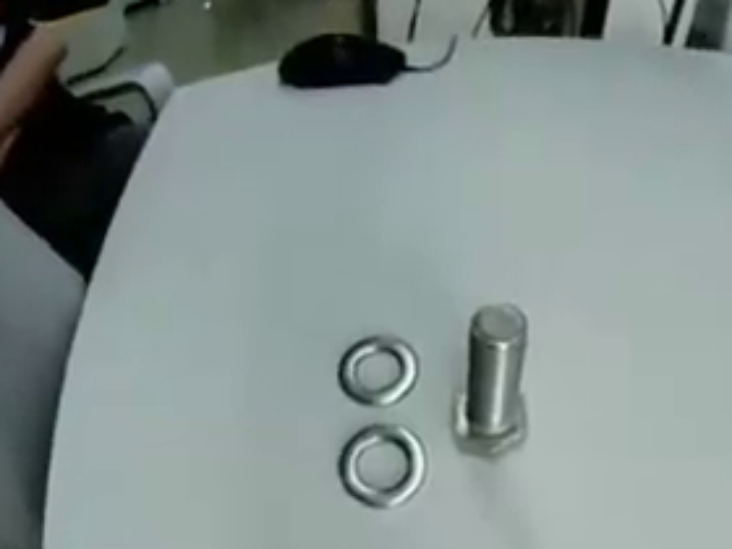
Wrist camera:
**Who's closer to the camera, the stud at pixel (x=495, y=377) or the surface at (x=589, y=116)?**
the stud at pixel (x=495, y=377)

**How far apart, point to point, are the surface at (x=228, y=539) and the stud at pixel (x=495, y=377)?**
They're about 12.7 cm apart.

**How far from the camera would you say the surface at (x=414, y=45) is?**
Close to 51.9 cm.

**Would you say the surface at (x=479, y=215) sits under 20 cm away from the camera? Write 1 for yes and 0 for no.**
0

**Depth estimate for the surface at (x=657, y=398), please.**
Looks like 21.7 cm.

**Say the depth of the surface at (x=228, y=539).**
Roughly 20.3 cm from the viewpoint.

